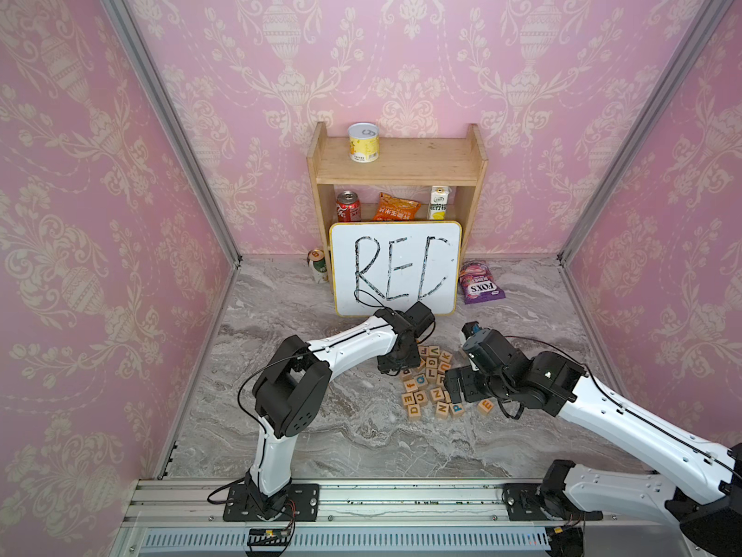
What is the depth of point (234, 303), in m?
1.104
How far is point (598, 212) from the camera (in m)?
1.079
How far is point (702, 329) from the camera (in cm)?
74.5
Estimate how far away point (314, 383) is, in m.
0.488
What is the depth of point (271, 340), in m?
1.021
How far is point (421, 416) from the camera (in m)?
0.864
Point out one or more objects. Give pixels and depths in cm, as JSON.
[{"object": "green white bottle", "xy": [316, 259], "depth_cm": 107.4}, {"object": "aluminium rail frame", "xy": [447, 519], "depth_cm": 74.0}, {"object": "small milk carton", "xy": [439, 196], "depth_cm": 89.6}, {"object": "wooden shelf", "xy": [461, 163], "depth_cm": 84.2}, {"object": "red soda can", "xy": [348, 203], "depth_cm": 91.3}, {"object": "purple candy bag", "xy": [478, 284], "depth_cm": 110.8}]
